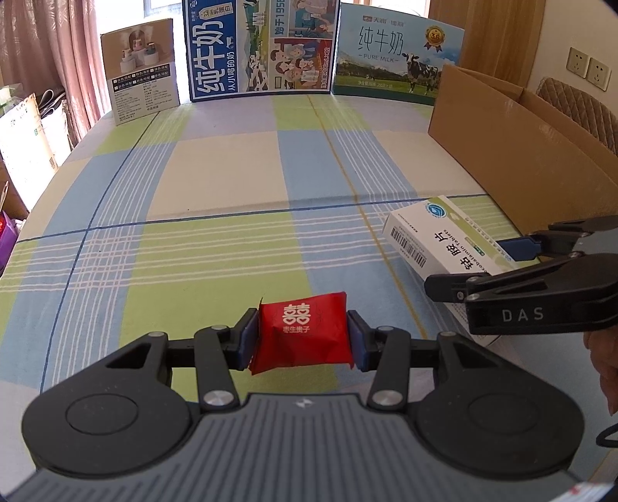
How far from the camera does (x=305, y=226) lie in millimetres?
260

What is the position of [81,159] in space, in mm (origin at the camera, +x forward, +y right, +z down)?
(336, -347, -133)

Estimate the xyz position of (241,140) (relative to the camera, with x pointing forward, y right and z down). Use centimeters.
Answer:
(36.7, -8.4, -14.2)

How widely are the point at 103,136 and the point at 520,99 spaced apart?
0.763 m

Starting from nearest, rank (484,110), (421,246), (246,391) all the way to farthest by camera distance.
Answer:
(246,391)
(421,246)
(484,110)

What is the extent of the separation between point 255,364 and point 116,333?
0.401 ft

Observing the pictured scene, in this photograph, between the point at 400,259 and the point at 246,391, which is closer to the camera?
the point at 246,391

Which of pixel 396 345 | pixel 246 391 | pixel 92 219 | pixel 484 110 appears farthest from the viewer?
pixel 484 110

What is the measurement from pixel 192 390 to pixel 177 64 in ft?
1.694

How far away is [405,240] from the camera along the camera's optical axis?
201 millimetres

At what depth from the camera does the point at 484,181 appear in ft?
1.050

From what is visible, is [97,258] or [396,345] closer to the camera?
[396,345]

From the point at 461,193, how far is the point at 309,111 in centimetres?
28.0

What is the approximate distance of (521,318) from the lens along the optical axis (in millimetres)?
94

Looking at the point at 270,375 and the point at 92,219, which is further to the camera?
the point at 92,219

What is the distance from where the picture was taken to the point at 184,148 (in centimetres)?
35.1

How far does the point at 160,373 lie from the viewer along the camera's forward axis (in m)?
0.071

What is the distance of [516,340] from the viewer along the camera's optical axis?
17.9 centimetres

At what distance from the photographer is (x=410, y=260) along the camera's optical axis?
201 mm

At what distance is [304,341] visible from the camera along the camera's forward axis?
13.1 centimetres

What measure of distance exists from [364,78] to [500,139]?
0.328m

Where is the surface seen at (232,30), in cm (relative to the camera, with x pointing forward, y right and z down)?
(38.9, -12.4, -37.4)

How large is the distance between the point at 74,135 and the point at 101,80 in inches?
12.51
